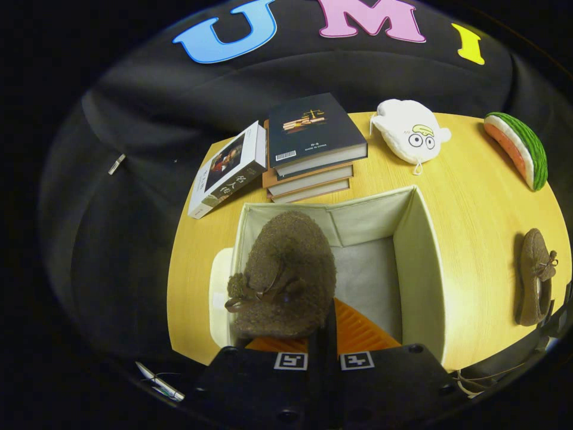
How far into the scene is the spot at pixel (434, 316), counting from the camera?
0.118 metres
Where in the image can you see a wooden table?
(474, 197)
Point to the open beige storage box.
(421, 263)
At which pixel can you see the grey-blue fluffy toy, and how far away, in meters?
not visible
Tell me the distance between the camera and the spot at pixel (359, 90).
0.493 metres
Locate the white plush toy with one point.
(412, 137)
